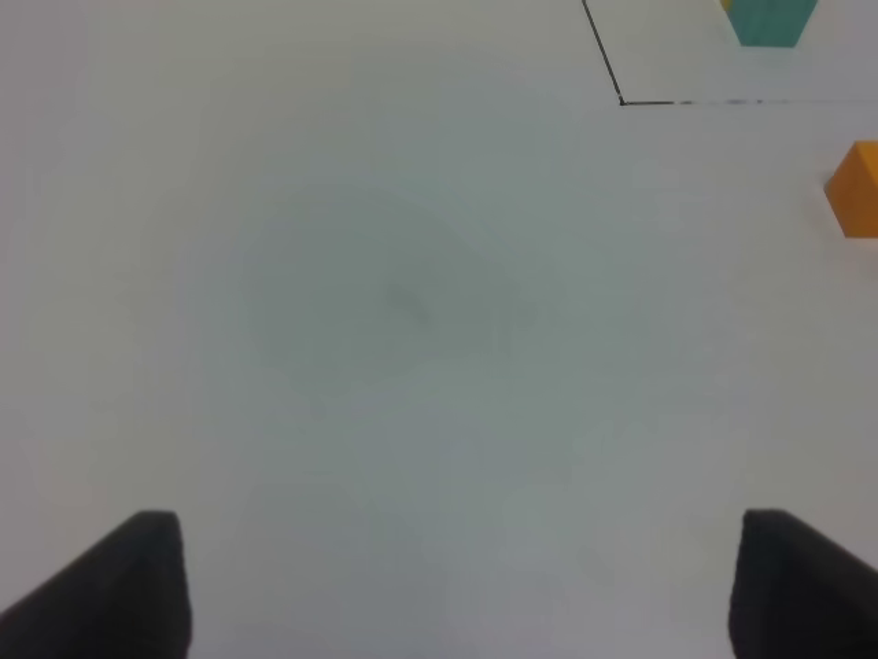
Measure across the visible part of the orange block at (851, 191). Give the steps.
Physical size ≈ 5.0 cm
Edges: (851, 148), (851, 236)
Size in pixels = 236 - 148 = 88 px
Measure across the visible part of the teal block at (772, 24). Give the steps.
Physical size ≈ 4.9 cm
Edges: (731, 24), (805, 24)
Size in pixels = 805 - 731 = 74 px
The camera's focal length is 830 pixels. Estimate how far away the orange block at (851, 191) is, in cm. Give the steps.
Distance = focal length * physical size / size in pixels = 830 * 5.0 / 88 = 47.2 cm
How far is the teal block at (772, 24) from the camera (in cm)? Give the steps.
Distance = focal length * physical size / size in pixels = 830 * 4.9 / 74 = 55.0 cm
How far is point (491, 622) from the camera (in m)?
0.343
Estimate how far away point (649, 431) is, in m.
0.401
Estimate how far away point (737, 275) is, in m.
0.464
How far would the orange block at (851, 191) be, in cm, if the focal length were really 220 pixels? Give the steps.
Distance = focal length * physical size / size in pixels = 220 * 5.0 / 88 = 12.5 cm
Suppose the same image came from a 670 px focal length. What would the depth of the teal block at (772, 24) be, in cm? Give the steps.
Distance = focal length * physical size / size in pixels = 670 * 4.9 / 74 = 44.4 cm
